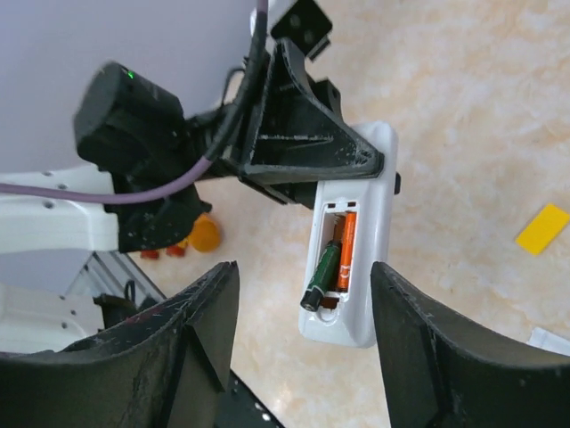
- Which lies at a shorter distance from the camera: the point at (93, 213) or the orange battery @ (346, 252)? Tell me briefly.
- The orange battery @ (346, 252), it seems.
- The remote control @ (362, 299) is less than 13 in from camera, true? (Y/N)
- Y
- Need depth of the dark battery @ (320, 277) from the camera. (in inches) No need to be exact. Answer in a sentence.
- That's 8 in.
